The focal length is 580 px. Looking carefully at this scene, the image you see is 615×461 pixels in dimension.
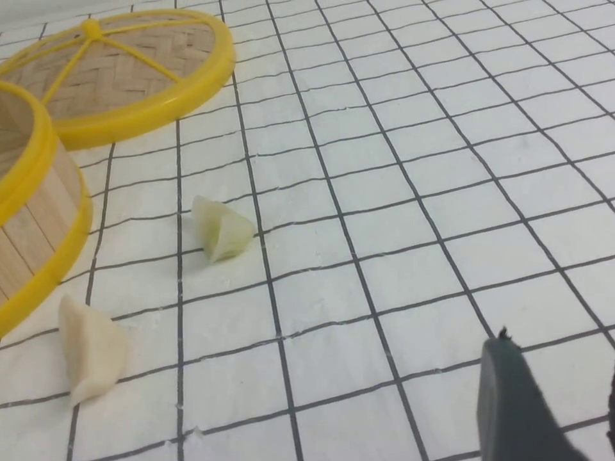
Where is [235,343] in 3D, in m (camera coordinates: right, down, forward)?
(-0.035, 0.055, 0.283)

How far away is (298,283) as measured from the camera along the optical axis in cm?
30.6

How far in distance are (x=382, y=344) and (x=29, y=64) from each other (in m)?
0.405

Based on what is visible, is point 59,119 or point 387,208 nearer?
point 387,208

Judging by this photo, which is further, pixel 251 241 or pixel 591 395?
pixel 251 241

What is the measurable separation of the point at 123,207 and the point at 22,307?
9.1cm

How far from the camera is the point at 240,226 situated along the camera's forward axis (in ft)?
1.043

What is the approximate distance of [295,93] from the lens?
461 mm

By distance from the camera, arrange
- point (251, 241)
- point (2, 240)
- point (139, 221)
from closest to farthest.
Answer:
1. point (2, 240)
2. point (251, 241)
3. point (139, 221)

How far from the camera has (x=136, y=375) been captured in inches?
10.98

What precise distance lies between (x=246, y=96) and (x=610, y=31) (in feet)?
0.973

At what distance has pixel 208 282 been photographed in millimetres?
318

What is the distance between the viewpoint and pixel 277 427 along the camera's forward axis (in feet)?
0.807

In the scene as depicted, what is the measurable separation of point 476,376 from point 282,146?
220 mm

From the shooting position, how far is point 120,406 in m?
0.268

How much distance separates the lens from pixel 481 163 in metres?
0.357

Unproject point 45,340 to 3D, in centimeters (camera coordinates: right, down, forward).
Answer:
(-13.2, 5.6, 30.3)

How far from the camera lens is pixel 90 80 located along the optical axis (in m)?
0.466

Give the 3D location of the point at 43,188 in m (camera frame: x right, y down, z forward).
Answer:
(-0.142, -0.022, 0.324)

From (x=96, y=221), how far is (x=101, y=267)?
4.6cm

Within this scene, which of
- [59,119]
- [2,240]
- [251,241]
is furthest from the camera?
[59,119]

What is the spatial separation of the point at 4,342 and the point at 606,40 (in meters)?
0.463

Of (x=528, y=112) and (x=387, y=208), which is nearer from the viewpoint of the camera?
(x=387, y=208)
